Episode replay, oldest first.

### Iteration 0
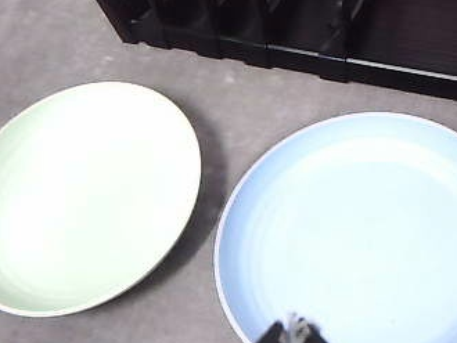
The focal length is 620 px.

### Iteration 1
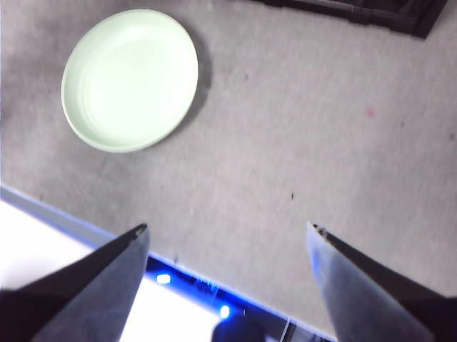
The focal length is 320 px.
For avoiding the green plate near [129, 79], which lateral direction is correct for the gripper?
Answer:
right
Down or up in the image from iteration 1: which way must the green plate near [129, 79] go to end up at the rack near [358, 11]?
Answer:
up
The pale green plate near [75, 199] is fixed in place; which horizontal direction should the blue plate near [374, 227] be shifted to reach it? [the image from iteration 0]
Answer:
left
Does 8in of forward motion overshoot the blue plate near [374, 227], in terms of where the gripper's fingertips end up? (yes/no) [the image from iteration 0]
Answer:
no
